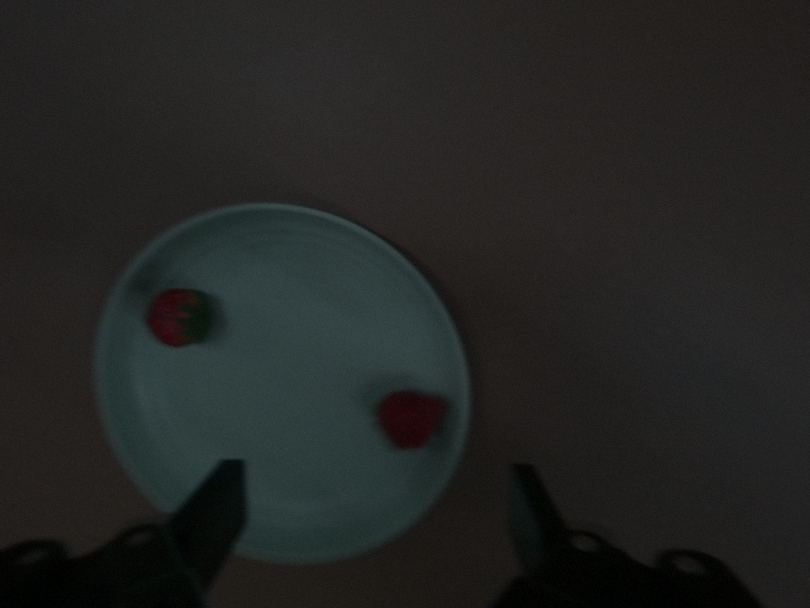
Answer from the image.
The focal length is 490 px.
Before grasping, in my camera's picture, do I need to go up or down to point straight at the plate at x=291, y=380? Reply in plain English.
That's a move up.
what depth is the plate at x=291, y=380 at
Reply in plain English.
Approximately 10.9 inches.
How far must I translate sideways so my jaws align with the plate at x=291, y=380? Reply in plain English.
Should be 2.2 inches left.
